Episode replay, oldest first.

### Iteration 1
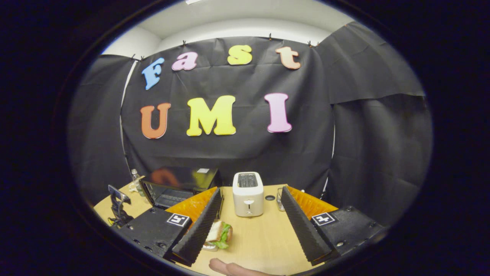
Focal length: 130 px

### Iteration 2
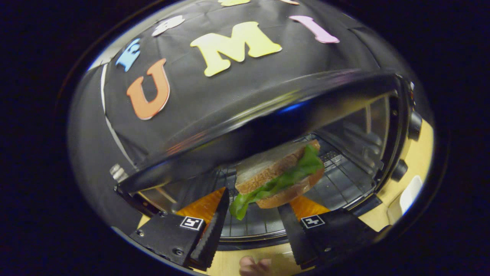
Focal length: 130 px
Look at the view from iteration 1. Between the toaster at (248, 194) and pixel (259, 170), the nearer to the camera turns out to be the toaster at (248, 194).
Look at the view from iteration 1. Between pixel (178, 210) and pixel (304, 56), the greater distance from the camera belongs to pixel (304, 56).
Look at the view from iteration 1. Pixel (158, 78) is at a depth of 68.6 cm.
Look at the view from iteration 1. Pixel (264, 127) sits 80.9 cm from the camera.
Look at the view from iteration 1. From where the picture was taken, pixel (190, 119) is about 78.9 cm away.
